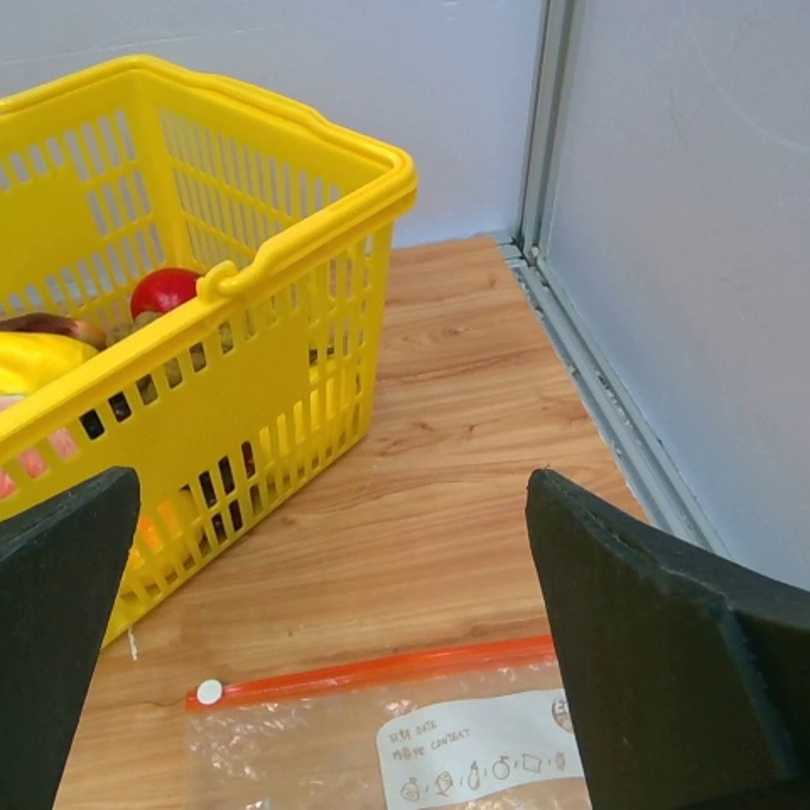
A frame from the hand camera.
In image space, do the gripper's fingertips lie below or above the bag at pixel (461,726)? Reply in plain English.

The gripper's fingertips appear above the bag at pixel (461,726) in the camera image.

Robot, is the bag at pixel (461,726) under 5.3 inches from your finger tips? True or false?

false

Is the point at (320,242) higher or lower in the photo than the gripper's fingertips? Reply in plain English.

In the photo, the point at (320,242) appears higher than the gripper's fingertips.

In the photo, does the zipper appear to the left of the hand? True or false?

false

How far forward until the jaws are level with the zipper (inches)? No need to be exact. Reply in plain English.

Measured along the approach axis, the fingertips are short of the zipper by 3 inches.

